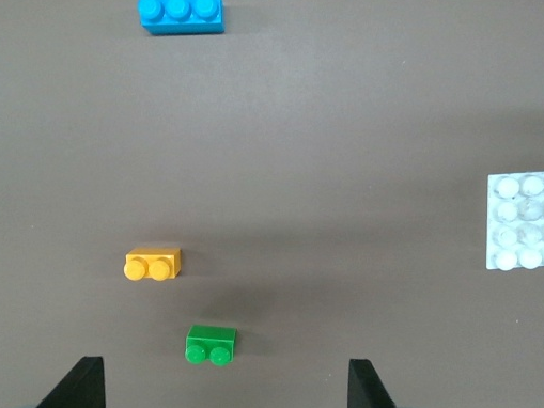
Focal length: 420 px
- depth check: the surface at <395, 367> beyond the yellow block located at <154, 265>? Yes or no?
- Yes
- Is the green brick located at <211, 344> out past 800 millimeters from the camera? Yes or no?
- No
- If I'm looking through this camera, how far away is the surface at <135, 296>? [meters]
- 0.56 meters
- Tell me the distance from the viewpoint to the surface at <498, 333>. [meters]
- 0.58 meters
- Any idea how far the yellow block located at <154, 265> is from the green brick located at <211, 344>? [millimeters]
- 128 millimeters
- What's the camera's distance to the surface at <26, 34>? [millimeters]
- 510 millimeters
